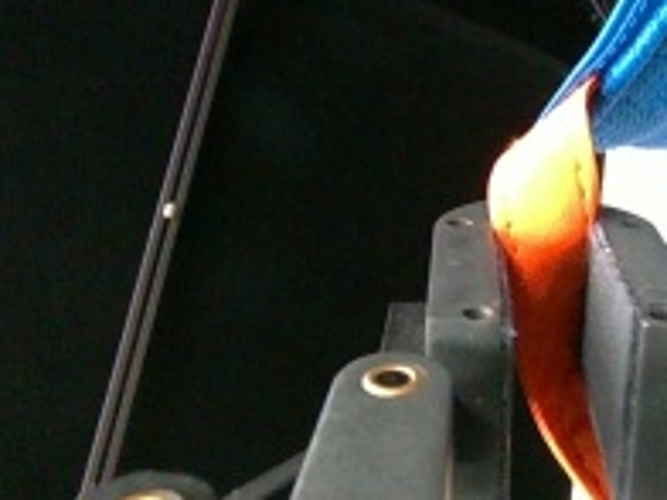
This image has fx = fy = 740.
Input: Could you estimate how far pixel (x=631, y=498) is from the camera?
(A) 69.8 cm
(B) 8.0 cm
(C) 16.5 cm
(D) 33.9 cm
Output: (B) 8.0 cm
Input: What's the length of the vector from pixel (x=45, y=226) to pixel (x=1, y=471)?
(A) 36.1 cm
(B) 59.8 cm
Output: (A) 36.1 cm
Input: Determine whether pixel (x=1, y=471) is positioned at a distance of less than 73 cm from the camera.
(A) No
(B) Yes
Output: (A) No
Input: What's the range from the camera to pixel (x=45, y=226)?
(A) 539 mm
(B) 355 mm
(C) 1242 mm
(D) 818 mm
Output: (C) 1242 mm
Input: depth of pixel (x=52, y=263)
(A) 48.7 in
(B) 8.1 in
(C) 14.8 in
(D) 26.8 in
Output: (A) 48.7 in
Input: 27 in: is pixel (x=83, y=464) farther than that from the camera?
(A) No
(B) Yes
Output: (B) Yes
